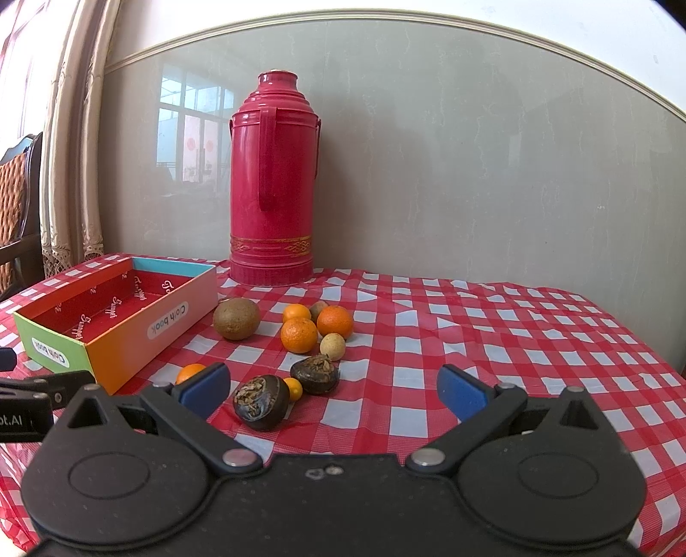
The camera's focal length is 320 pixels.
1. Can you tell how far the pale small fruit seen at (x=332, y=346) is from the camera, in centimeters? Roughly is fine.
Its depth is about 31 centimeters.
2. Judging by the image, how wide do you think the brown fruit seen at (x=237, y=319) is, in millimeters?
Best guess: 53 millimeters.
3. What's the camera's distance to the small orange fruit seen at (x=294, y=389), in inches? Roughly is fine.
10 inches.
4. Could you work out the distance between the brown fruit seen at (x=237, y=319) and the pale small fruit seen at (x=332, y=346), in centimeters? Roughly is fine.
The distance is about 11 centimeters.
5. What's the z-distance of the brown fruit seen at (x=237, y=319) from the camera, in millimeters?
Close to 329 millimeters.
